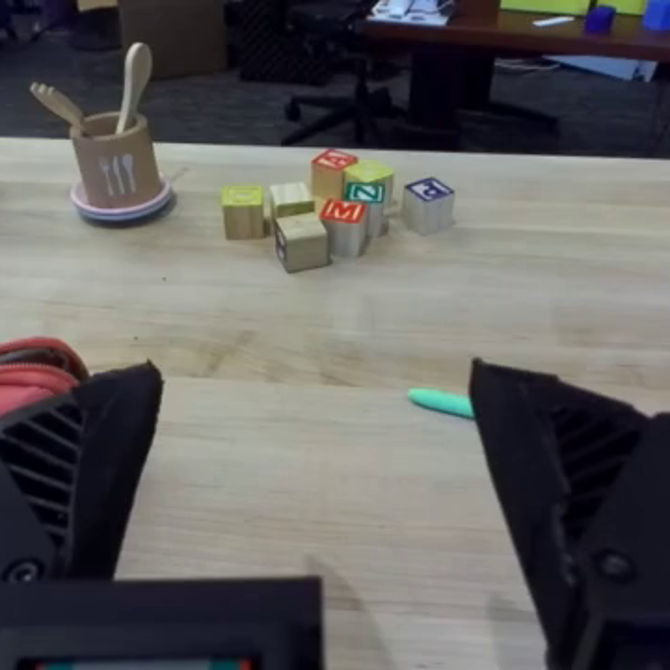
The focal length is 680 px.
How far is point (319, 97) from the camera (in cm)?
278.2
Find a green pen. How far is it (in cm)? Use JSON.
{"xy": [449, 402], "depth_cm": 38.3}
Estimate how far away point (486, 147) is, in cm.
272.0
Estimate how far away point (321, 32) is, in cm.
205.7
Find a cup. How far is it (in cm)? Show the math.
Position in the image: (114, 157)
Edges: (104, 114), (127, 204)
Span in pixels = √((127 − 104)² + (204 − 114)²) = 93 px
True span ≈ 7.5 cm
Depth = focal length × true span ÷ span in pixels = 680 × 7.5 ÷ 93 = 54.8 cm
